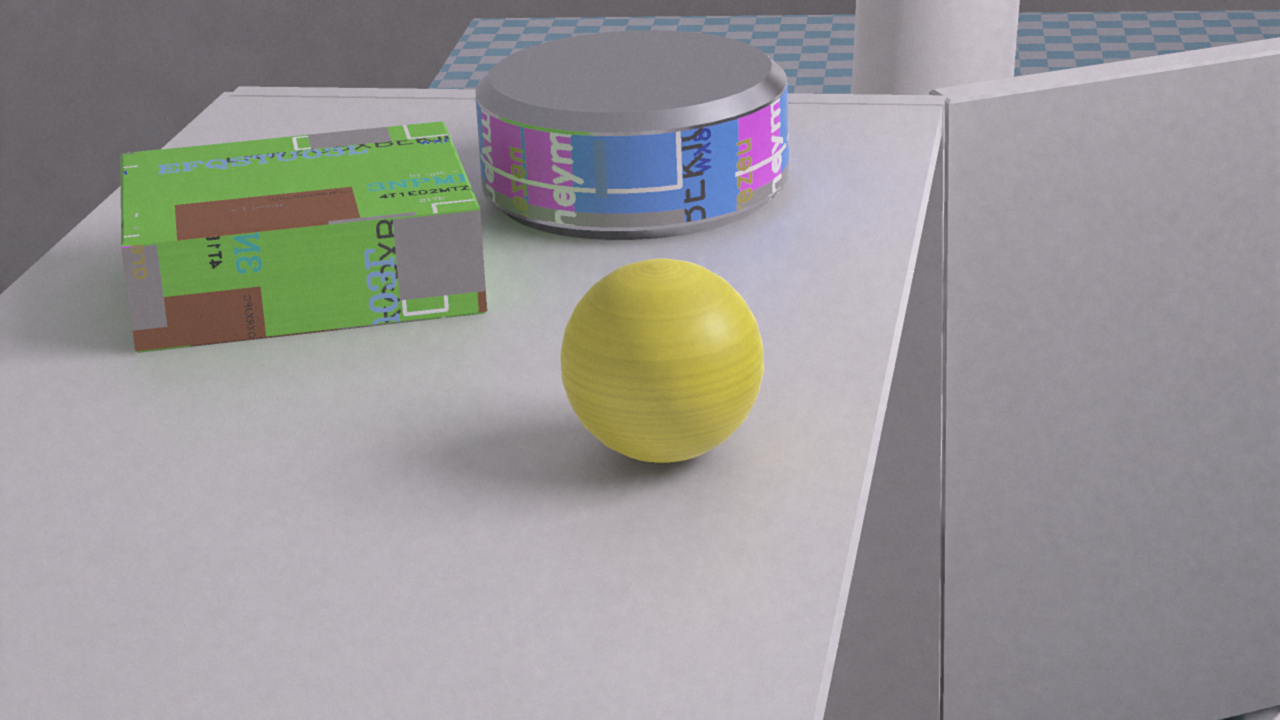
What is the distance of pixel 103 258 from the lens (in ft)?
2.102

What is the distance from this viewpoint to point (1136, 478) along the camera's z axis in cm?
81.2

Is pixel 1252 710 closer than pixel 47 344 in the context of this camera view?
No

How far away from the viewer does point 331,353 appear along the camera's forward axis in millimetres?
575

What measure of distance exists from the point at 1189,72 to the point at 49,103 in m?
2.309

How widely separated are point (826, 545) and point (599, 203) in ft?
0.584

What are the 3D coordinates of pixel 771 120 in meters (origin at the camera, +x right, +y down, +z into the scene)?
(0.035, -0.064, 0.642)

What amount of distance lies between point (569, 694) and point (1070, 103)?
379 mm

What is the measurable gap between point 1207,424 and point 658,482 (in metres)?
0.361

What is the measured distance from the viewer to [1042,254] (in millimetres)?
767

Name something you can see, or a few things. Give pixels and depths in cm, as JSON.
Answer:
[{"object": "can", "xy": [633, 134], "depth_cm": 62.1}]

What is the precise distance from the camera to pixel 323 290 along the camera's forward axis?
583 millimetres

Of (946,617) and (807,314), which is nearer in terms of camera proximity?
(807,314)

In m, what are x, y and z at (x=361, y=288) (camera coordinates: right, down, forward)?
(-0.067, -0.017, 0.584)

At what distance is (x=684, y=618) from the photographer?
0.452 m

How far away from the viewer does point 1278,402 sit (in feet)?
2.691

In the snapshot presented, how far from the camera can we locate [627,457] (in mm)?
516

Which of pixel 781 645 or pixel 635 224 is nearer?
pixel 781 645
